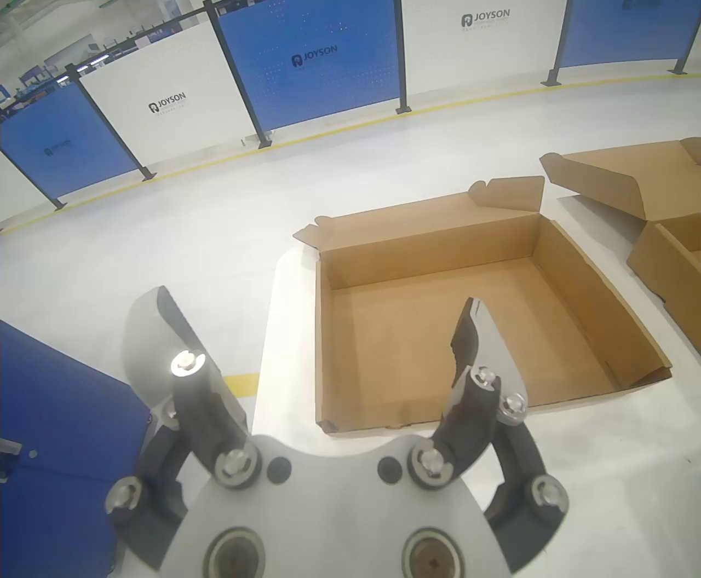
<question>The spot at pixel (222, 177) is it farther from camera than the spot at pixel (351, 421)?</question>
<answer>yes</answer>
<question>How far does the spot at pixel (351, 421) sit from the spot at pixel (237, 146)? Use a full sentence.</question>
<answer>The distance separating the spot at pixel (237, 146) and the spot at pixel (351, 421) is roughly 340.3 cm.</answer>
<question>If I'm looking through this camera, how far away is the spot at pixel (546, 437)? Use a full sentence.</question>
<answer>The distance from the camera to the spot at pixel (546, 437) is 24.2 cm.</answer>
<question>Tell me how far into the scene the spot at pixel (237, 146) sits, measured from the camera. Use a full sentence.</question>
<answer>In camera coordinates, the spot at pixel (237, 146) has a depth of 294.3 cm.</answer>
